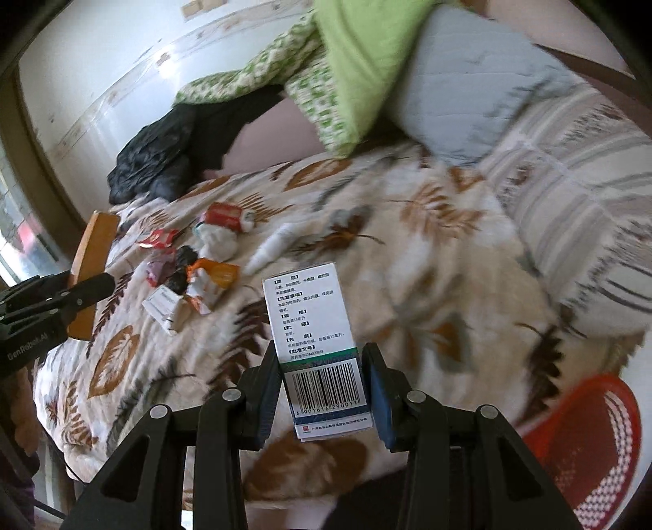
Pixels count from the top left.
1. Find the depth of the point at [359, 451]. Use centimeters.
18.2 centimeters
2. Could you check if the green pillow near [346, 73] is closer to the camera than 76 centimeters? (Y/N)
Y
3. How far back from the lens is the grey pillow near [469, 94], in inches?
12.3 inches
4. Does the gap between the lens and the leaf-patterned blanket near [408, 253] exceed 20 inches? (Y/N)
N
